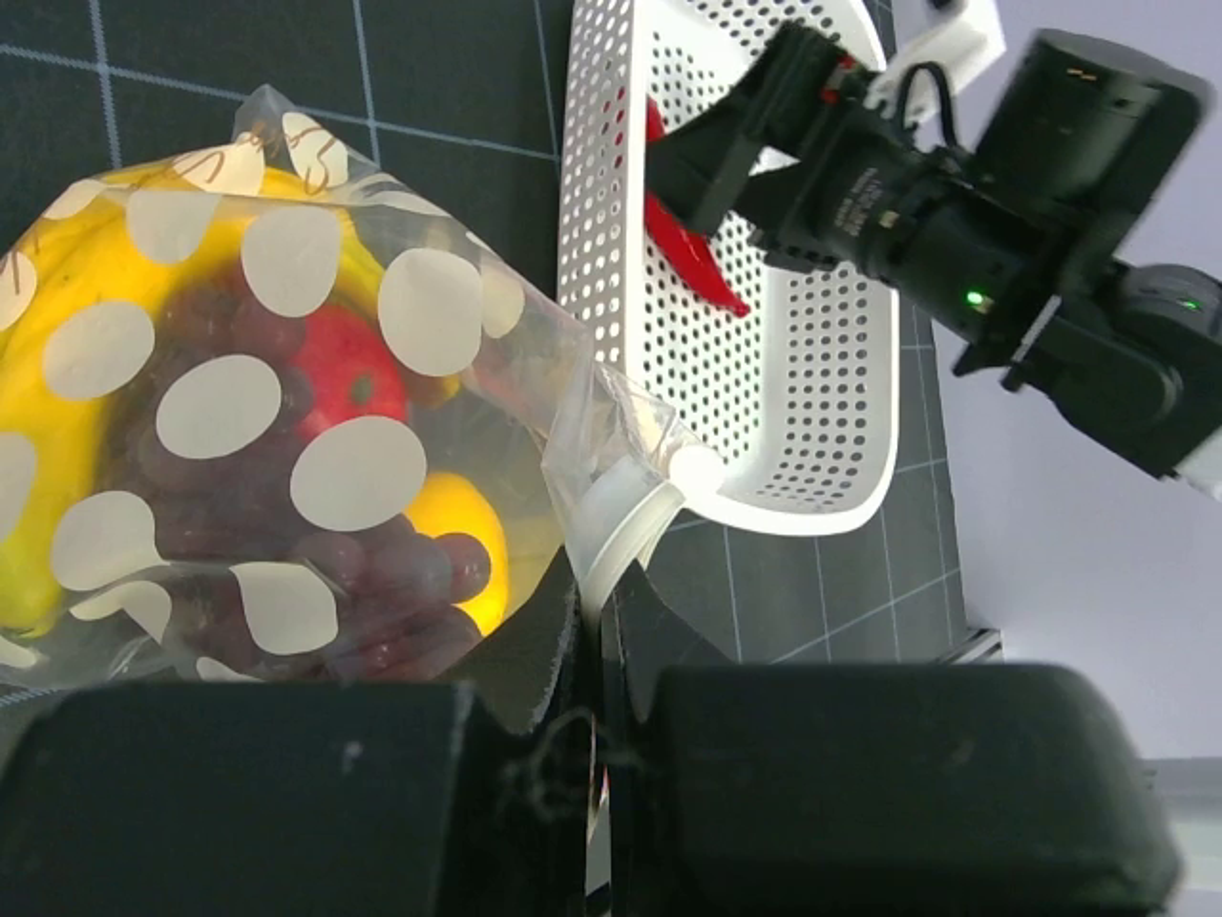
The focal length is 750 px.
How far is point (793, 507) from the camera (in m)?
0.417
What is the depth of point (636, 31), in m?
0.339
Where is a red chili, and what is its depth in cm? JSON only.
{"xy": [684, 249], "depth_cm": 44.4}
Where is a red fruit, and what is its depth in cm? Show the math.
Location: (350, 367)
Edges: (330, 302), (354, 418)
Span in the image = sqrt((354 - 330)**2 + (418 - 302)**2) = 118 px
Actual span ~ 3.1 cm
Depth = focal length * actual span / span in the image = 750 * 3.1 / 118 = 19.7 cm
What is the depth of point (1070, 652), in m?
0.727
